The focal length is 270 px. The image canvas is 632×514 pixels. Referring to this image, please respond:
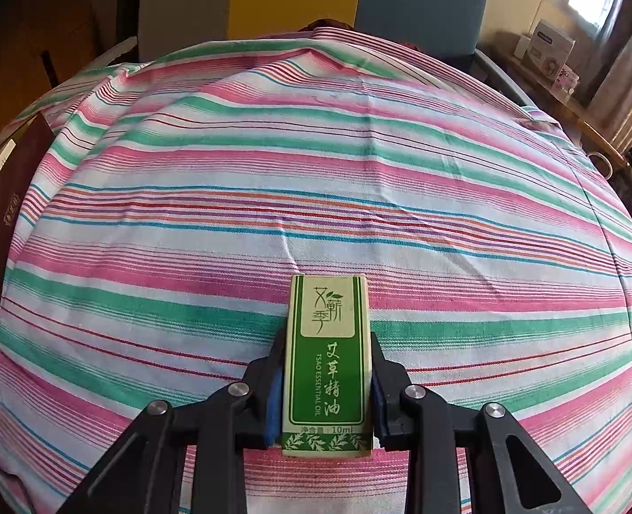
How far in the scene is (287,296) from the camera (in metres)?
0.134

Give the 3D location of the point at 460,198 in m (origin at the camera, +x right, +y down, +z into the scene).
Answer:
(0.108, -0.045, 0.180)

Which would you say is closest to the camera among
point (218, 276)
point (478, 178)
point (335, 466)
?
point (335, 466)

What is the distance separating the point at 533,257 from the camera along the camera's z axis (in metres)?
0.163

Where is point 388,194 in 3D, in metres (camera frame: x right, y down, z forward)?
(0.048, -0.042, 0.173)

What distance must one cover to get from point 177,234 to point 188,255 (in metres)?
0.018

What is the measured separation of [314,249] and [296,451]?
0.101m

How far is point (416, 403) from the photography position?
0.069m

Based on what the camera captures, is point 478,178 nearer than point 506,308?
No

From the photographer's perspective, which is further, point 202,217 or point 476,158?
point 476,158

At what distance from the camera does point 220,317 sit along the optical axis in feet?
0.412

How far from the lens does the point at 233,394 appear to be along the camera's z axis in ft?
0.242

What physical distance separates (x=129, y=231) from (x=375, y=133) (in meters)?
0.199

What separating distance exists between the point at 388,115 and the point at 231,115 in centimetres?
14.2

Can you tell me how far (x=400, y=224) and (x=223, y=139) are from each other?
0.146 metres

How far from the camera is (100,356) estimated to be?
0.105m

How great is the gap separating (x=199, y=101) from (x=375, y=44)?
25.4 cm

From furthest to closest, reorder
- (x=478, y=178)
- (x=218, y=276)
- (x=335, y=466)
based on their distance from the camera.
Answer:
(x=478, y=178)
(x=218, y=276)
(x=335, y=466)

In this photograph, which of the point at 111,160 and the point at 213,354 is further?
the point at 111,160

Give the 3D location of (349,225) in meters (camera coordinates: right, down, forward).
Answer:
(0.020, -0.019, 0.158)

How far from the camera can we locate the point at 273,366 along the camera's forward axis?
0.089 meters

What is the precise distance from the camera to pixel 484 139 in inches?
8.98

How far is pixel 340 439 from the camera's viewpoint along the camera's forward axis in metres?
0.077
